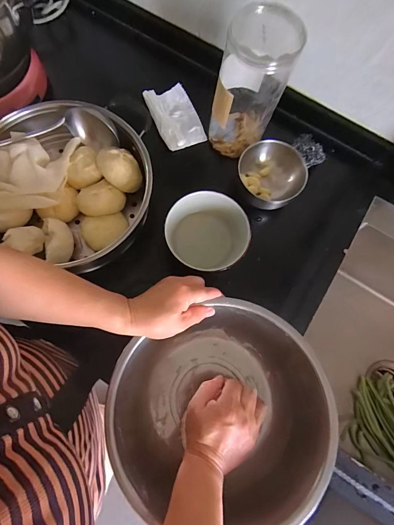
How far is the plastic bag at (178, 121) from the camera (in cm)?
56.7
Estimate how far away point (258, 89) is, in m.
0.420
